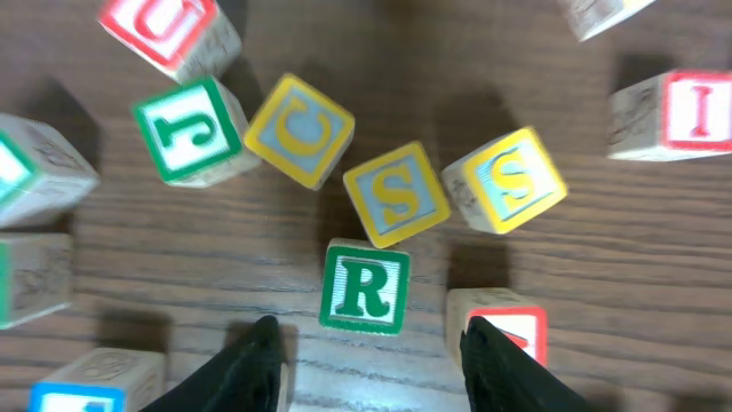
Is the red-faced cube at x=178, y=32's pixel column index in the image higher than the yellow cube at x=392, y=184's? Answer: no
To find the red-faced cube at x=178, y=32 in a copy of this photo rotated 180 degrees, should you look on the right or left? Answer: right
